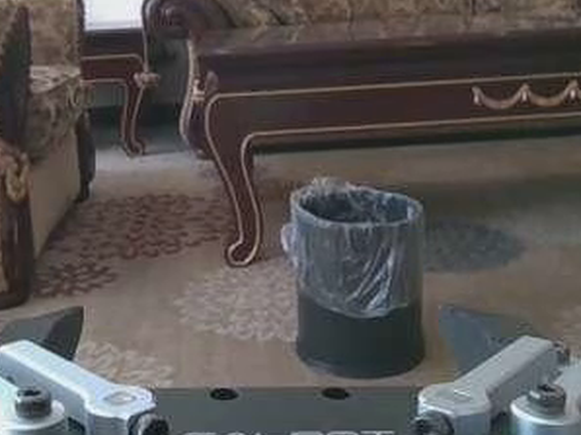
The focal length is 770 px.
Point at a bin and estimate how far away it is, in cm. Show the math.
Pixel: (357, 277)
Opposite edges: (295, 277), (422, 277)
Size in the image = 422 − 295 = 127 px
True size ≈ 20.5 cm
Distance from the camera = focal length × true size ÷ size in the image = 770 × 20.5 ÷ 127 = 124.3 cm
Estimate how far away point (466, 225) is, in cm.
197.6
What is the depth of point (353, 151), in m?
2.798
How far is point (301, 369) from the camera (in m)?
1.296
